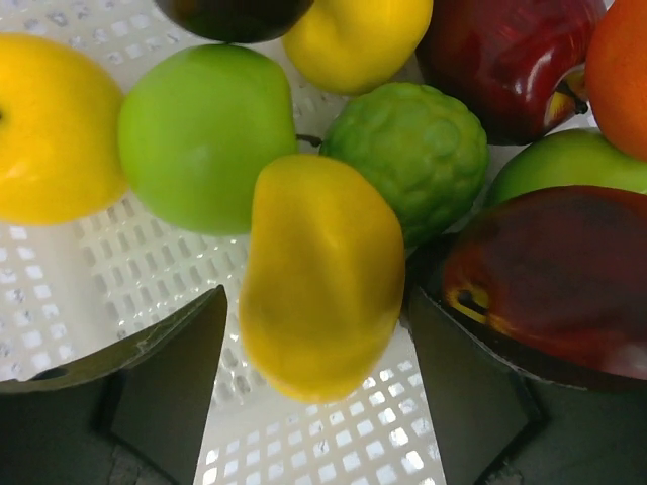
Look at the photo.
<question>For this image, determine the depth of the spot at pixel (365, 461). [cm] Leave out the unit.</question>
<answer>21.7</answer>
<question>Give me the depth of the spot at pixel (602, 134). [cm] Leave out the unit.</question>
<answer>16.1</answer>
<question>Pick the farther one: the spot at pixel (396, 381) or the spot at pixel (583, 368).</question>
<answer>spot at pixel (396, 381)</answer>
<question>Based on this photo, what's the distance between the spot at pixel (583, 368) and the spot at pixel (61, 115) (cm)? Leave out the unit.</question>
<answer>17.7</answer>
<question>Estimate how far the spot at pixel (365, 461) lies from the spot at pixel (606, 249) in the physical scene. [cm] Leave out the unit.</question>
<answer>17.3</answer>
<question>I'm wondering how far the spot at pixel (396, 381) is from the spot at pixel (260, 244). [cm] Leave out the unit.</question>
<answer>13.4</answer>
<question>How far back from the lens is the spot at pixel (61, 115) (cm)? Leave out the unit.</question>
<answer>14.4</answer>
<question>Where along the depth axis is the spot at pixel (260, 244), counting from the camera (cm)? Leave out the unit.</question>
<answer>13.2</answer>
